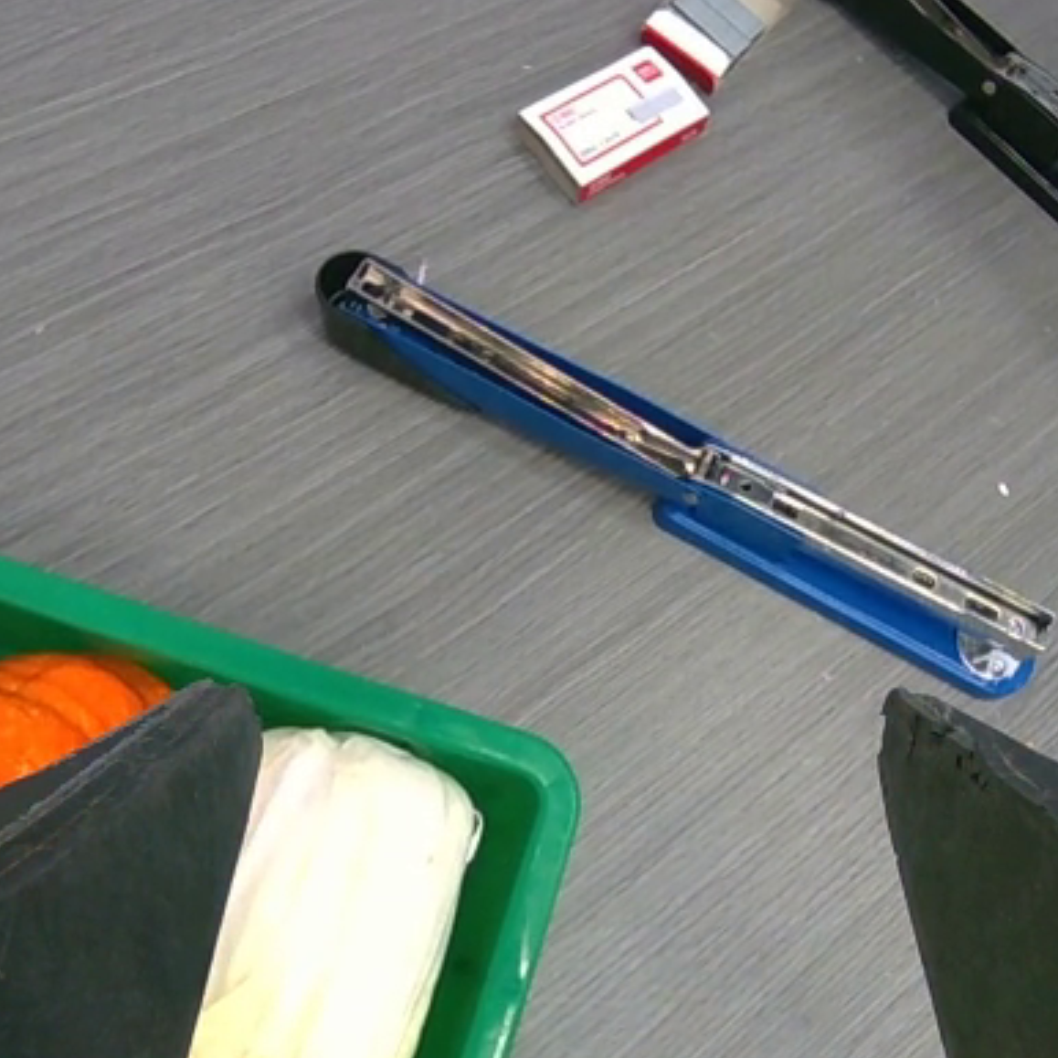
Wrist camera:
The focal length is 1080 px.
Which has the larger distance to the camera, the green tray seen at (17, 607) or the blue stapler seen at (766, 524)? blue stapler
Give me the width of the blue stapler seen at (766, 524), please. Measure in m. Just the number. 0.033
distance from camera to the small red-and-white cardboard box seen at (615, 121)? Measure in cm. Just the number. 41.5
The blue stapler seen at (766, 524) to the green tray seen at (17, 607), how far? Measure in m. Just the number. 0.231
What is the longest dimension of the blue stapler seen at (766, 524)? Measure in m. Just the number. 0.288
